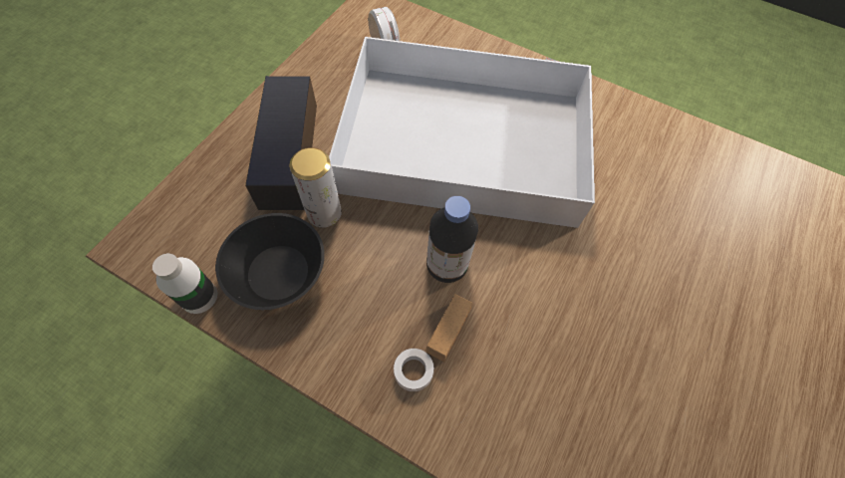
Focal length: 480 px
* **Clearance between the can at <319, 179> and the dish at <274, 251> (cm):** 1.6cm
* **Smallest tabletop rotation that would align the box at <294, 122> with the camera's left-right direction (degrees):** 89 deg
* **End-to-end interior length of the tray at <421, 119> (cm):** 38.5cm
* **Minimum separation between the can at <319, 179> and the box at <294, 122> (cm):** 0.5cm
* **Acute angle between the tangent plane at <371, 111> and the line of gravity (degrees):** 90 deg
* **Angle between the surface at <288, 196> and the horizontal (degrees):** 90 deg
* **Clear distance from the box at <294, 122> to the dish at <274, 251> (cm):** 3.3cm
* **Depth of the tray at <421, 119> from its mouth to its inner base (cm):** 7.1cm
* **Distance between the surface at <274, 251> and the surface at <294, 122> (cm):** 20.1cm
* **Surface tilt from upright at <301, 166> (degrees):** 90 deg
